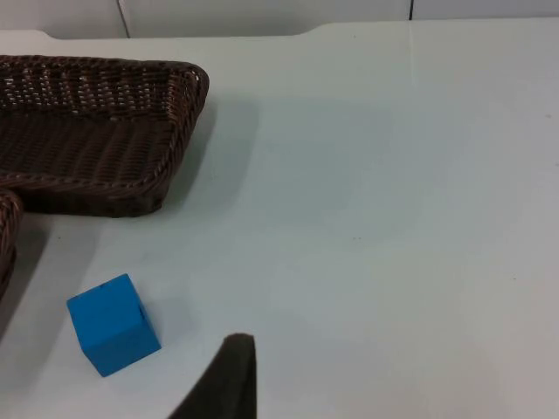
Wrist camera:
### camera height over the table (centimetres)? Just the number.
38.7

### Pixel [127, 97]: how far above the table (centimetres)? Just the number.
3.5

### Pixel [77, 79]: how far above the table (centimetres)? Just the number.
5.1

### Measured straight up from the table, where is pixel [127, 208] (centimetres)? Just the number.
2.1

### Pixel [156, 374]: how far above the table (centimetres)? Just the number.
0.0

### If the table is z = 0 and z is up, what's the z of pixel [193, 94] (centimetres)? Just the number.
6.6

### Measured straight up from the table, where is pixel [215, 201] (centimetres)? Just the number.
0.0

